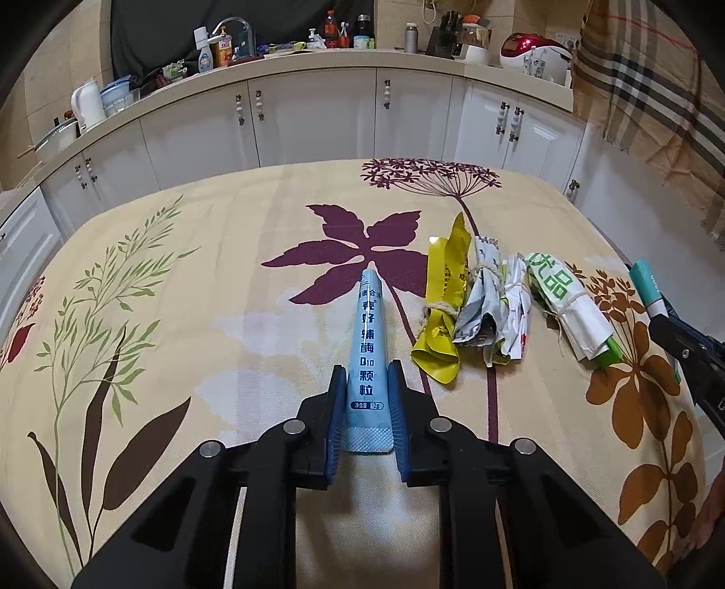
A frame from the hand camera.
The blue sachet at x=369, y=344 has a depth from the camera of 12.4cm.
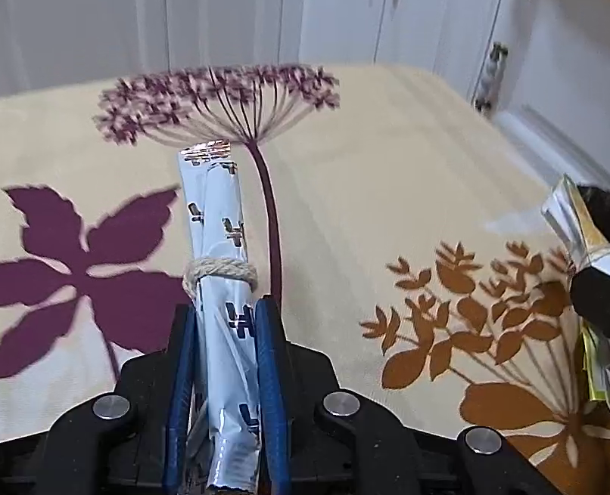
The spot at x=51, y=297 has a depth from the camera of 17.3cm.
